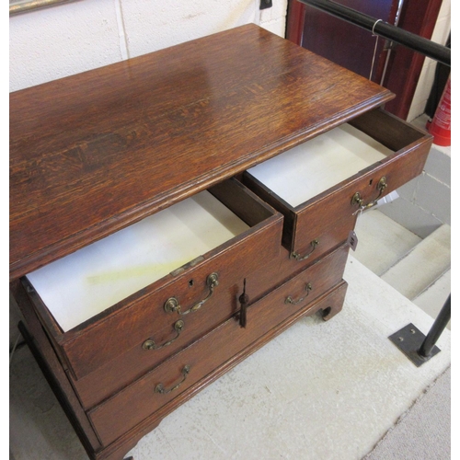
Operator: Measure the straight-line distance from the red object located at (442, 119) to the long drawer located at (149, 360). I need it in feet.
Robot: 6.1
Operator: Measure the straight-line distance from pixel (198, 225) to pixel (375, 320). I need it in feet.
Robot: 3.2
Operator: Measure the straight-line distance from pixel (239, 384) to pixel (149, 394). I need it in feet.
Robot: 1.5
